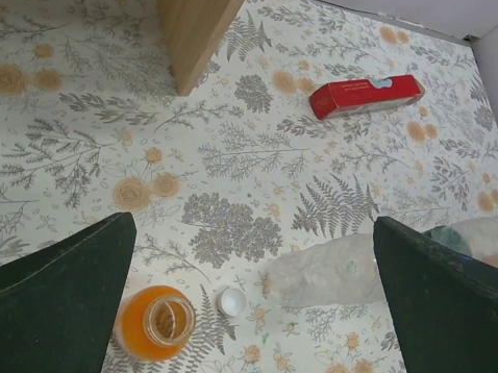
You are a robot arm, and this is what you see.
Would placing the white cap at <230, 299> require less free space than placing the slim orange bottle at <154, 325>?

yes

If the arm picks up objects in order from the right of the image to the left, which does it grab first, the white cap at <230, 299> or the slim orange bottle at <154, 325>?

the white cap

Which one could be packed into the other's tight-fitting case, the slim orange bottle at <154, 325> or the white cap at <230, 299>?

the white cap

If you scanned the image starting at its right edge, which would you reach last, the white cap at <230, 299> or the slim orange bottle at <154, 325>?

the slim orange bottle

